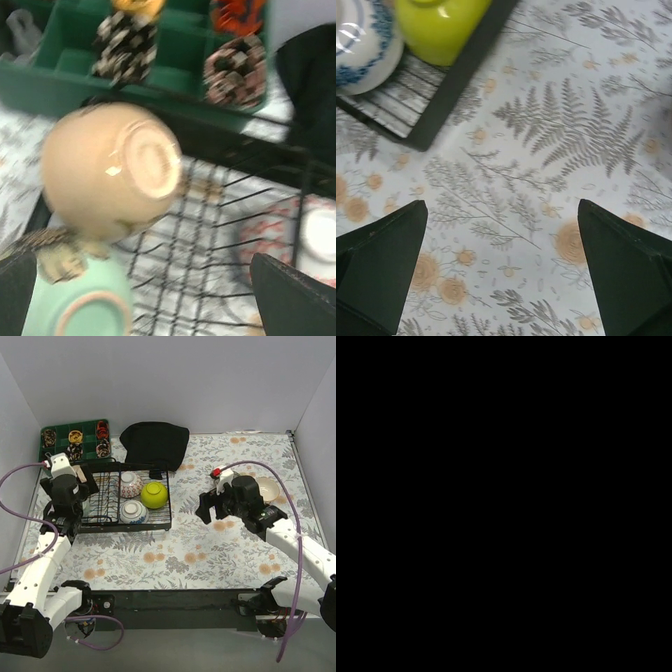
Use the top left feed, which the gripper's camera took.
Question: Is the pale mint bowl seen at 74,325 less than 5 cm from where the fingers end?
(a) Yes
(b) No
Answer: b

Question: Is the beige bowl seen at 110,172 left or right of the gripper, and by how much?
(a) 2 cm right
(b) 2 cm left
Answer: b

Question: If we only count the gripper's forward direction, how far is the beige bowl seen at 110,172 from the fingertips?
(a) 10 cm
(b) 6 cm
(c) 17 cm
Answer: a

